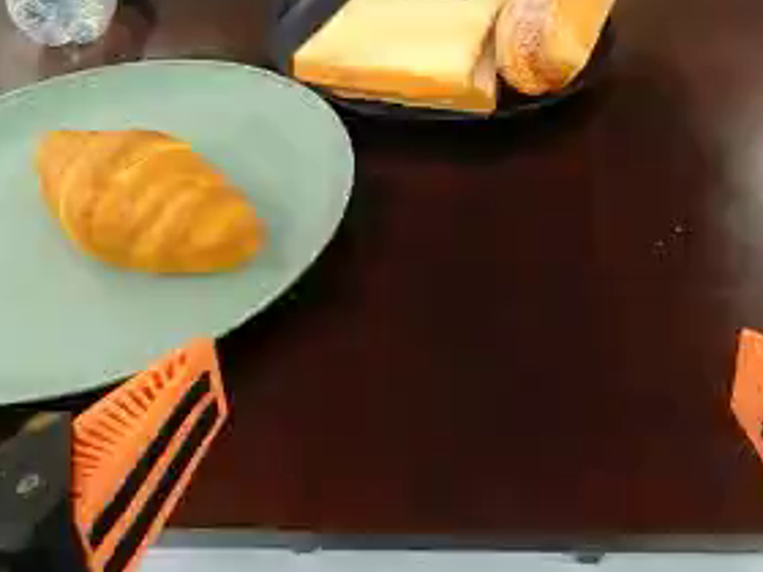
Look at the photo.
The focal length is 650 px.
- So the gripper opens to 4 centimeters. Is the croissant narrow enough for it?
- Nope
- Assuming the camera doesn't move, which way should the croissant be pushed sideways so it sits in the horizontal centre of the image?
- Right
